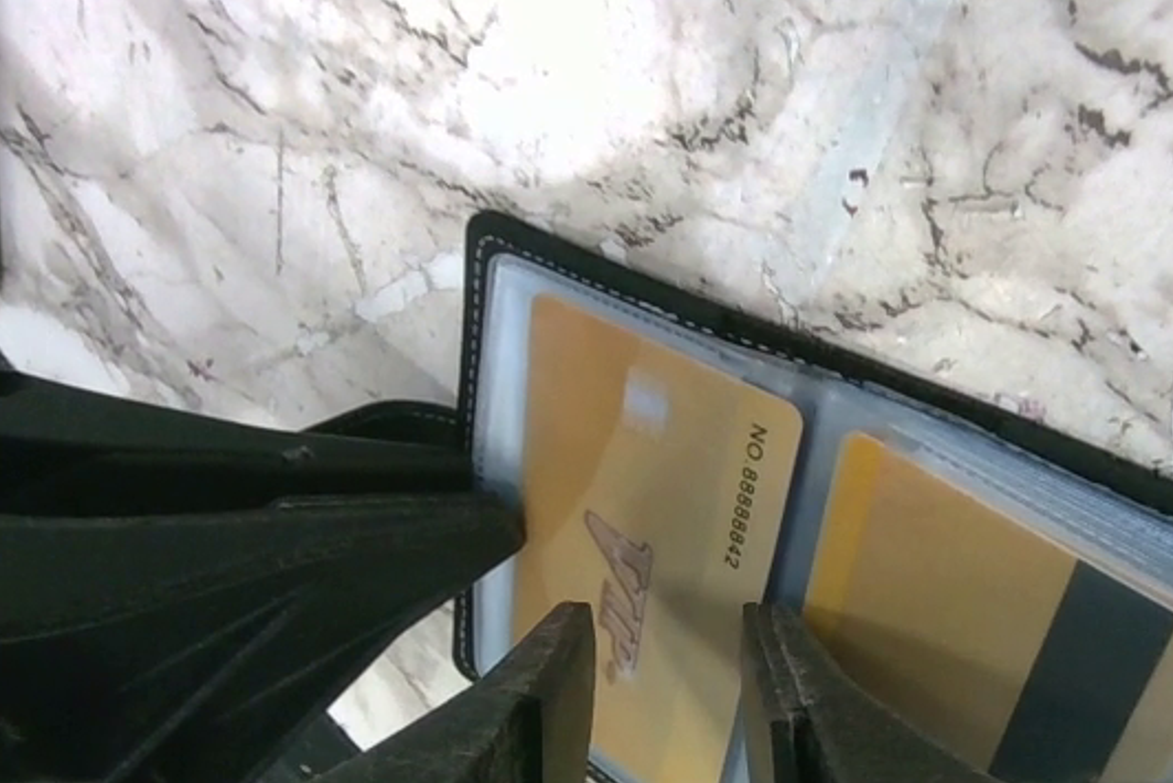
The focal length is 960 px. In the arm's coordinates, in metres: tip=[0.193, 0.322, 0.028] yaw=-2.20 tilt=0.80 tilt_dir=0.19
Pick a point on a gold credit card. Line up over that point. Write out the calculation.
Gold credit card: pixel (658, 453)
Going straight down, the gripper lands at: (707, 598)
Offset right in the image ~ -0.009 m
Offset up in the image ~ 0.023 m
Image right, in the arm's axes = (cos(yaw), sin(yaw)) = (cos(-2.20), sin(-2.20)) = (-0.589, -0.808)
Image up, in the arm's axes = (-sin(yaw), cos(yaw)) = (0.808, -0.589)
Move = offset right * image right + offset up * image up = -0.009 * (-0.589, -0.808) + 0.023 * (0.808, -0.589) = (0.024, -0.006) m
Goal = tip + move = (0.193, 0.322) + (0.024, -0.006) = (0.217, 0.316) m
Length of the move = sqrt(0.024**2 + (-0.006)**2) = 0.025 m
Lined up already (within 0.02 m)? 0.025 >= 0.02, so no
